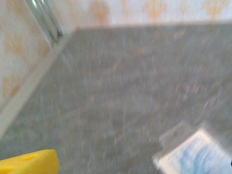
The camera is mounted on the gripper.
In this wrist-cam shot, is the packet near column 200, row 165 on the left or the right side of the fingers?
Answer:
right
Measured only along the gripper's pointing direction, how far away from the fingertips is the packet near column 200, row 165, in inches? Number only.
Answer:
3.2
